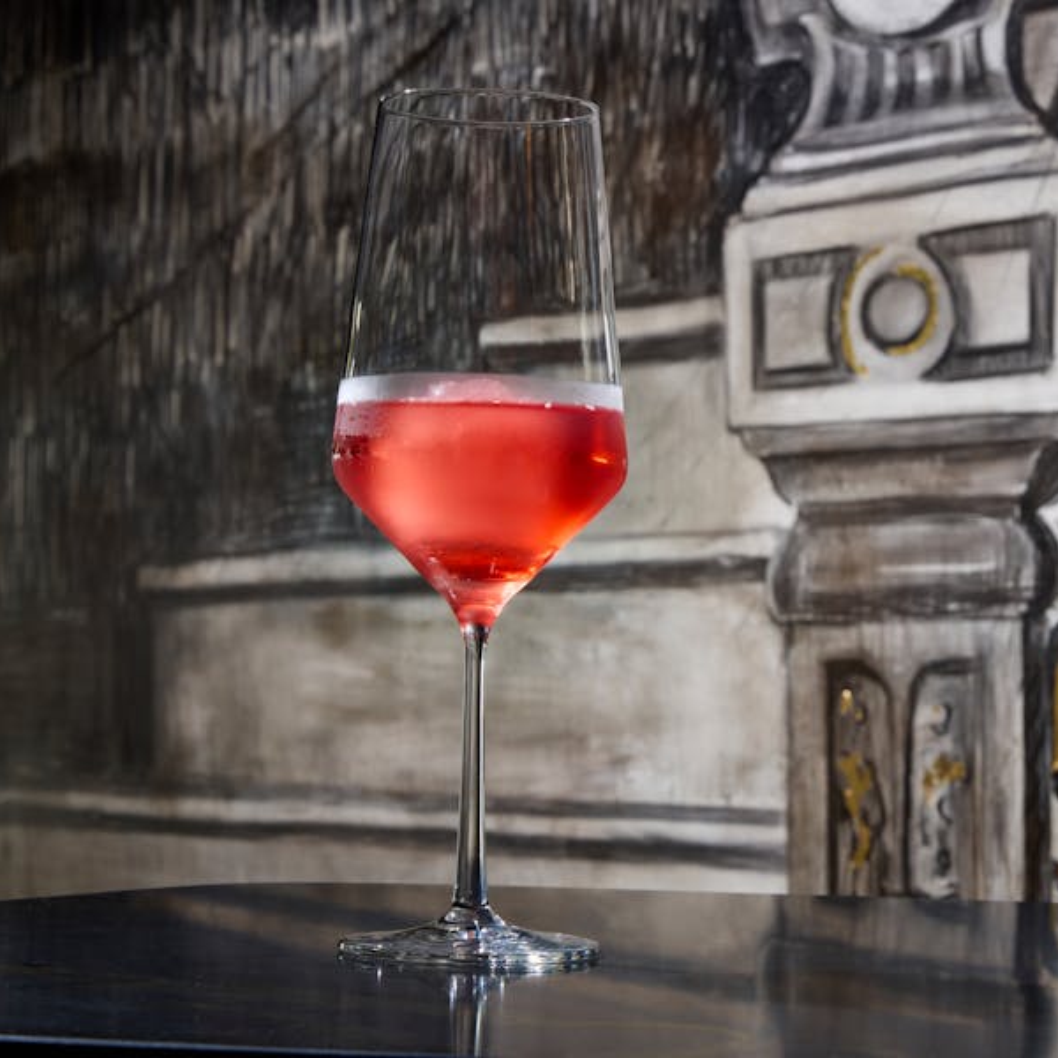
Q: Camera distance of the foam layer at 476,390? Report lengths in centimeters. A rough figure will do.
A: 83cm
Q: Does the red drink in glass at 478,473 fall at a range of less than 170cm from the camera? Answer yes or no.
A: yes
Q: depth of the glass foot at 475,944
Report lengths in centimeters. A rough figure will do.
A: 79cm
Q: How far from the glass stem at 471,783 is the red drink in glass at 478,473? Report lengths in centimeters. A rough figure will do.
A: 9cm
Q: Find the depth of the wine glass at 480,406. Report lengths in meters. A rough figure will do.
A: 0.84m
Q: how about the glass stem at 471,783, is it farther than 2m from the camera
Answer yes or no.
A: no
